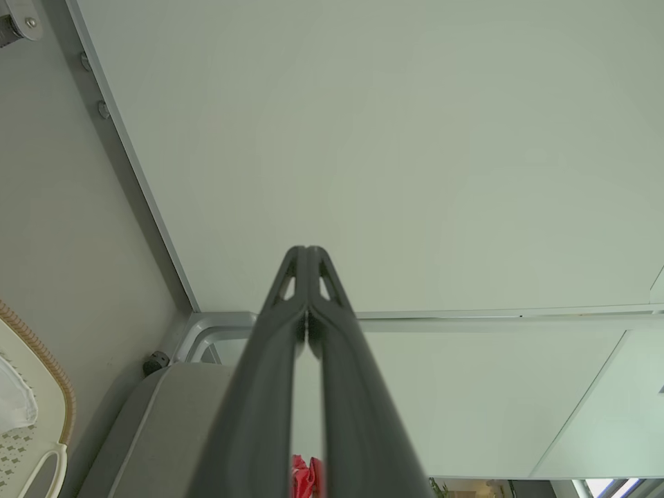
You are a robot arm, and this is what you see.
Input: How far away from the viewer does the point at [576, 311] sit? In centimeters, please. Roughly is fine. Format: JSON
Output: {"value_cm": 87}
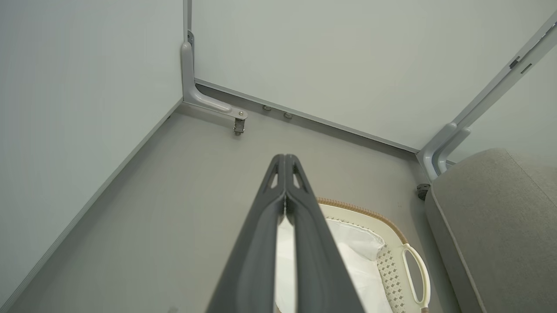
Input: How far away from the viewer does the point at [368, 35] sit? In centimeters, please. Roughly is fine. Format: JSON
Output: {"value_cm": 60}
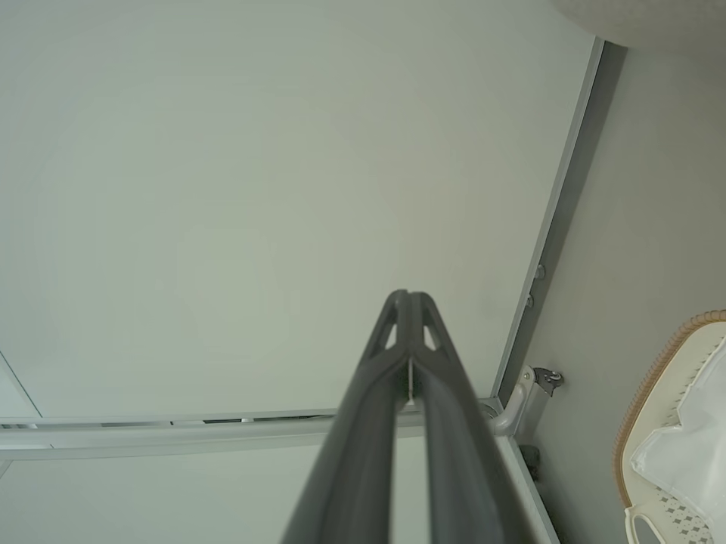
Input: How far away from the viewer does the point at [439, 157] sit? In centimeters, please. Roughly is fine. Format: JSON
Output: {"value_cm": 67}
